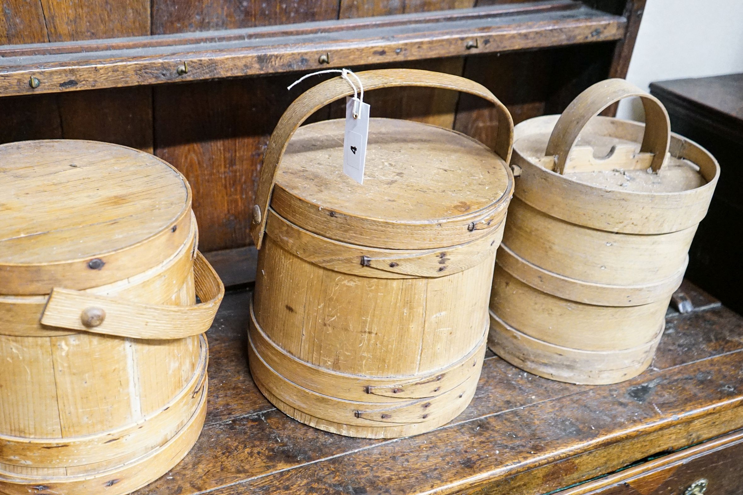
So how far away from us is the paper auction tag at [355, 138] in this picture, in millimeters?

It's roughly 1028 mm from the lens.

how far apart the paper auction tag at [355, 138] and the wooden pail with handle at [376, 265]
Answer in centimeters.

I get 12.3 cm.

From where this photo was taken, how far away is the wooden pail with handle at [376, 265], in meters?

0.988 m, roughly.

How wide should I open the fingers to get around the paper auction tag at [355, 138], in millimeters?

Around 19 mm across.

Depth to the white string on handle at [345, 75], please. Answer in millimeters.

It's roughly 1011 mm from the lens.

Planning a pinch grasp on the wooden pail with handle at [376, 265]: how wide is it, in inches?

Somewhere near 8.4 in.

